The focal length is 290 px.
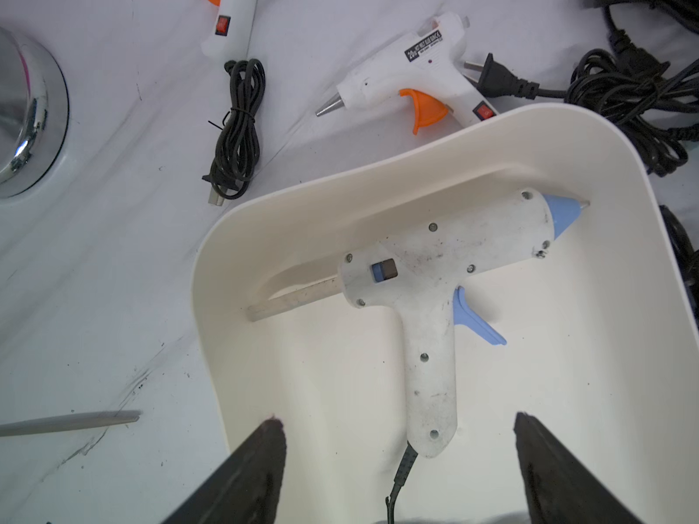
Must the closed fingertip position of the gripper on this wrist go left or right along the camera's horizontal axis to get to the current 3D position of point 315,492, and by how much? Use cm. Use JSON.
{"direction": "left", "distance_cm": 3.9}

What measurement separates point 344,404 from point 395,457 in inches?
2.14

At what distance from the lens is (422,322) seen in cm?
18.1

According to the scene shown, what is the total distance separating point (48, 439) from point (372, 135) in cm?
37.8

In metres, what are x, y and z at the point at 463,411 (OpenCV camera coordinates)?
(0.087, 0.106, 0.212)

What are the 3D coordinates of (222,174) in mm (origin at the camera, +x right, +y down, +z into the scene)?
(-94, -62, 239)

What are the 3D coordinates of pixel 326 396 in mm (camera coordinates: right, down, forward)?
(-16, 101, 239)

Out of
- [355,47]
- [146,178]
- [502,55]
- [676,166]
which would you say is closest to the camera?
[676,166]

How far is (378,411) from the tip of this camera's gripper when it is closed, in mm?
146

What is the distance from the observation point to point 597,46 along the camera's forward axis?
19.2 centimetres

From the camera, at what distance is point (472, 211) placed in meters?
0.169

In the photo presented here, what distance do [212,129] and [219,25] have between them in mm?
74

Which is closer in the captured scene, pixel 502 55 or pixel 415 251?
pixel 415 251

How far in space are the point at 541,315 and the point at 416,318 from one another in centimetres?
10.0

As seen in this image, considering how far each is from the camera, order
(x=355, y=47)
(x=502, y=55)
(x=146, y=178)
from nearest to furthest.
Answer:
1. (x=502, y=55)
2. (x=355, y=47)
3. (x=146, y=178)

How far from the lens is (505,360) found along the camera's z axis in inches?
8.06

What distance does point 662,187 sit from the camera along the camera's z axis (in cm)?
18.0

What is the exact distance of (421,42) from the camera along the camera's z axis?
209mm

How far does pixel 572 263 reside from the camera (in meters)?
0.194

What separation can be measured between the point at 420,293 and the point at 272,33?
23.5 cm

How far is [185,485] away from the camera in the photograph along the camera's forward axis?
0.884ft

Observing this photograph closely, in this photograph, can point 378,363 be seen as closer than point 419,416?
No

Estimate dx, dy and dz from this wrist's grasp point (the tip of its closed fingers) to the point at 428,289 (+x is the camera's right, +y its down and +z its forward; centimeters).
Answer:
(3.6, -3.5, 8.2)

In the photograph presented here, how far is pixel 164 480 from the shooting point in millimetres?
274

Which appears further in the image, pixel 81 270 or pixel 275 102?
pixel 81 270

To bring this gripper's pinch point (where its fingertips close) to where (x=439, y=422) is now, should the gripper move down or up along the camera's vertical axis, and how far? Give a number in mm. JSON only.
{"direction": "down", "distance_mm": 49}

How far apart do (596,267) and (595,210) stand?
0.130 feet
